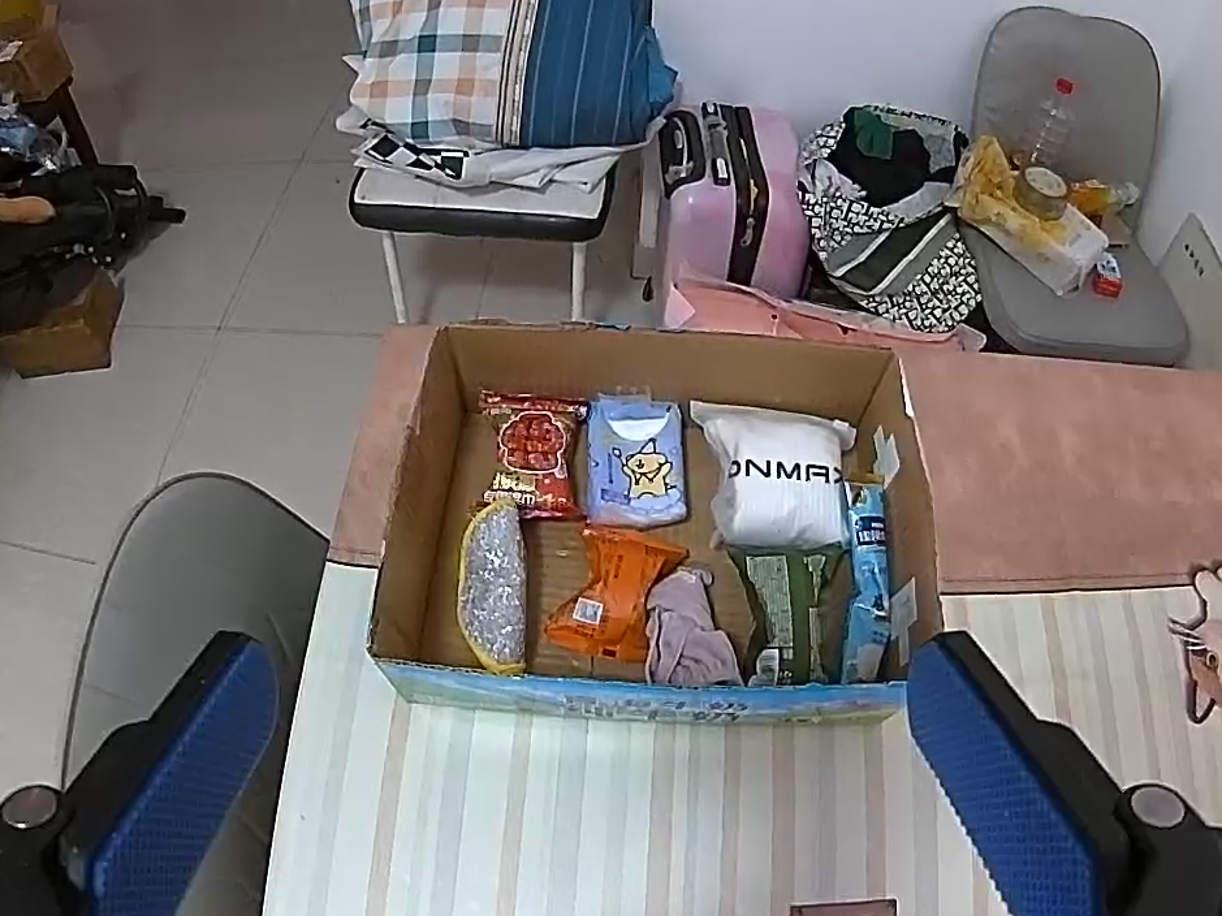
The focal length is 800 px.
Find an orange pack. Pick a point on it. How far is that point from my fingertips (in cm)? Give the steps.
Where the fingertips would meet: at (585, 613), depth ≈ 13.1 cm
Orange pack: at (612, 592), depth ≈ 50.9 cm
Forward = object depth − fingertip depth = 50.9 − 13.1 = 37.8 cm
Right of the fingertips ≈ 1.7 cm
Down from the fingertips ≈ 8.7 cm
Total distance = √(forward² + right² + down²) = √(37.8² + 1.7² + 8.7²) = 38.8 cm
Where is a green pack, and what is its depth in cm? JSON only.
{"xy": [784, 609], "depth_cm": 48.6}
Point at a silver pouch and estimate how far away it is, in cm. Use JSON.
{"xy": [493, 587], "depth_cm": 50.7}
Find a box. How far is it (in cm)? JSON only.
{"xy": [653, 692], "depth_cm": 41.5}
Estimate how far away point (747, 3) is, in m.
1.165
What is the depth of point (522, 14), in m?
1.124
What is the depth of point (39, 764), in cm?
108.4
